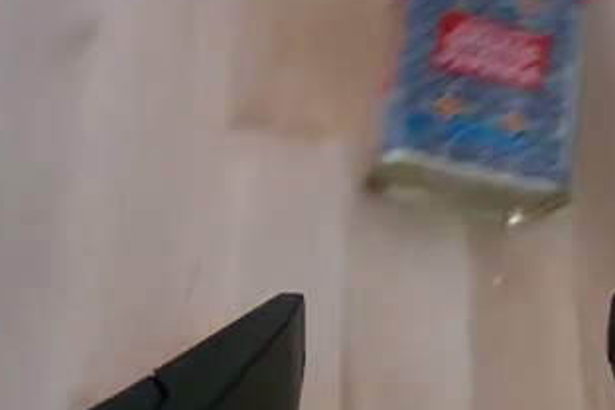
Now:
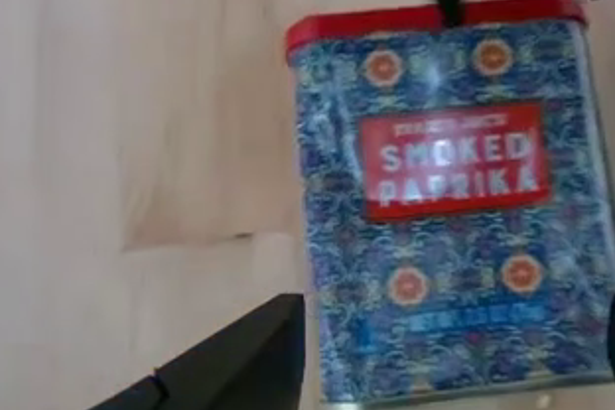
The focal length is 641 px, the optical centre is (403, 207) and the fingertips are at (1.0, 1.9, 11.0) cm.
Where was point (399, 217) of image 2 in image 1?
[451, 71]
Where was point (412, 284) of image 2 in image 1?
[448, 108]
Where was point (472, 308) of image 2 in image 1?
[480, 130]
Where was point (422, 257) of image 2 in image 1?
[459, 97]
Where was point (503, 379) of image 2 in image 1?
[490, 169]
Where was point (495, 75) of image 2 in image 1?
[528, 13]
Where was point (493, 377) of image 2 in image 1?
[484, 166]
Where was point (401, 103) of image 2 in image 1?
[470, 9]
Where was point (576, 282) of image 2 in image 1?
[542, 137]
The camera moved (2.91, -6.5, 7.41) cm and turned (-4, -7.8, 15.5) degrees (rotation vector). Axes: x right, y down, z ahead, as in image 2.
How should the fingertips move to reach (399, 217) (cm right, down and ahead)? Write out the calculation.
In image 1: (451, 71)
Lens distortion: small
Without the rotation = (451, 71) rotated by (4, 7.8, -15.5) degrees = (495, 1)
Shift in y = 1 - 217 = -216 px
Pixels from centre = 1 - 207 = -206 px
Depth = (focal length * move down - pixels from centre * move ahead) / shift = (641 * (-6.5) - (-206) * 7.41) / (-216) = (-4166.5 - (-1526.46)) / (-216) = -2640.04 / (-216) = 12.2 cm
Right of the camera = (x - centre x) * depth / focal length = (399 - 403) * 12.2 / 641 = -0.1 cm
Down from the camera = (y - centre y) * depth / focal length = (217 - 207) * 12.2 / 641 = 0.2 cm
Offset = (right, down, depth) - fingertips = (-0.1, 0.2, 12.2) - (1.0, 1.9, 11.0) = (-1.1, -1.7, 1.2) cm
Would the fingertips close on that exact spot? no
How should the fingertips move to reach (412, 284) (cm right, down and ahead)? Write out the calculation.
In image 1: (448, 108)
Lens distortion: small
Without the rotation = (448, 108) rotated by (4, 7.8, -15.5) degrees = (502, 39)
Shift in y = 39 - 284 = -245 px
Pixels from centre = 39 - 207 = -168 px
Depth = (focal length * move down - pixels from centre * move ahead) / shift = (641 * (-6.5) - (-168) * 7.41) / (-245) = (-4166.5 - (-1244.88)) / (-245) = -2921.62 / (-245) = 11.9 cm
Right of the camera = (x - centre x) * depth / focal length = (412 - 403) * 11.9 / 641 = 0.2 cm
Down from the camera = (y - centre y) * depth / focal length = (284 - 207) * 11.9 / 641 = 1.4 cm
Offset = (right, down, depth) - fingertips = (0.2, 1.4, 11.9) - (1.0, 1.9, 11.0) = (-0.8, -0.5, 0.9) cm
Would the fingertips close on that exact spot? maybe
